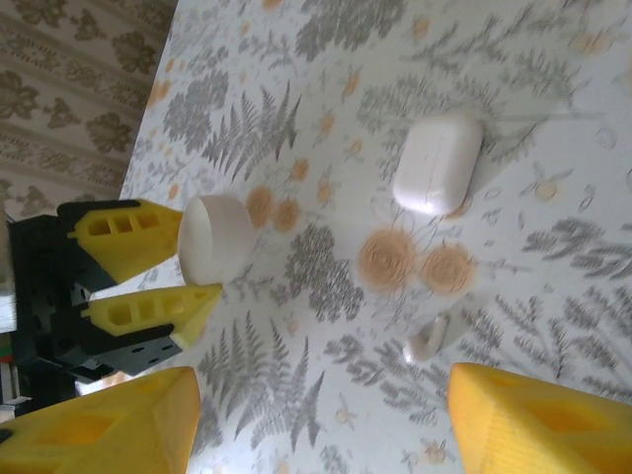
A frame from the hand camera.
Q: Let me know how far beyond pixel (489,39) the tabletop at pixel (296,59) sits along the viewing direction. [m] Round it.
A: 0.13 m
Q: What's the range from the camera to pixel (422,27) in m? Round it.
A: 0.26 m
Q: Between pixel (422,27) and the tabletop at pixel (296,59), how far is it in m? Round it.
A: 0.13 m
Q: From this vantage point, how far off is pixel (574,76) in m? Round it.
A: 0.19 m
Q: depth of pixel (6,270)
[m] Round it.
A: 0.17 m
Q: Guess how far pixel (300,148) is from the lens. [m] Round it.
A: 0.33 m
Q: If I drew a straight line from pixel (574,76) to pixel (300,148), how long would it be in m? Round it.
A: 0.20 m
